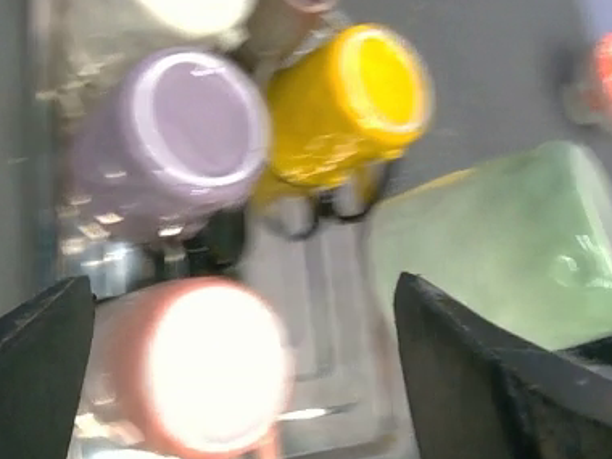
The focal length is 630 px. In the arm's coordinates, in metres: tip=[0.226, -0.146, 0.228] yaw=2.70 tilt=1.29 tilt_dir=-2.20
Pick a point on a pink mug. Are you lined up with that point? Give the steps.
Pink mug: pixel (190, 353)
Where the gripper would land if it went straight down: (17, 375)
Error right in the picture ≈ 0.051 m
Error up in the picture ≈ 0.005 m
Picture right, in the arm's axes = (cos(yaw), sin(yaw)) = (cos(2.70), sin(2.70)) = (-0.904, 0.427)
Picture up, in the arm's axes = (-sin(yaw), cos(yaw)) = (-0.427, -0.904)
Move = error right · picture right + error up · picture up = 0.051 · (-0.904, 0.427) + 0.005 · (-0.427, -0.904) = (-0.048, 0.017) m
New position = tip + move = (0.226, -0.146) + (-0.048, 0.017) = (0.178, -0.129) m
Length of the move = √((-0.048)² + 0.017²) = 0.051 m
Lined up (within 0.02 m)? 0.051 ≥ 0.02, so no
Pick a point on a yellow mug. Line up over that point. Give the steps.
Yellow mug: pixel (351, 103)
Where the gripper would land if it went straight down: (17, 375)
Error right in the picture ≈ 0.151 m
Error up in the picture ≈ 0.158 m
Picture right, in the arm's axes = (cos(yaw), sin(yaw)) = (cos(2.70), sin(2.70)) = (-0.904, 0.427)
Picture up, in the arm's axes = (-sin(yaw), cos(yaw)) = (-0.427, -0.904)
Move = error right · picture right + error up · picture up = 0.151 · (-0.904, 0.427) + 0.158 · (-0.427, -0.904) = (-0.204, -0.078) m
New position = tip + move = (0.226, -0.146) + (-0.204, -0.078) = (0.022, -0.224) m
Length of the move = √((-0.204)² + (-0.078)²) = 0.218 m
Lined up already (within 0.02 m)? 0.218 ≥ 0.02, so no
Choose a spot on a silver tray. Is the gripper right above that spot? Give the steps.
Silver tray: pixel (345, 425)
Where the gripper would land if it went straight down: (17, 375)
Error right in the picture ≈ 0.216 m
Error up in the picture ≈ -0.019 m
Picture right, in the arm's axes = (cos(yaw), sin(yaw)) = (cos(2.70), sin(2.70)) = (-0.904, 0.427)
Picture up, in the arm's axes = (-sin(yaw), cos(yaw)) = (-0.427, -0.904)
Move = error right · picture right + error up · picture up = 0.216 · (-0.904, 0.427) + (-0.019) · (-0.427, -0.904) = (-0.187, 0.109) m
New position = tip + move = (0.226, -0.146) + (-0.187, 0.109) = (0.039, -0.037) m
Length of the move = √((-0.187)² + 0.109²) = 0.216 m
Lined up (within 0.02 m)? 0.216 ≥ 0.02, so no
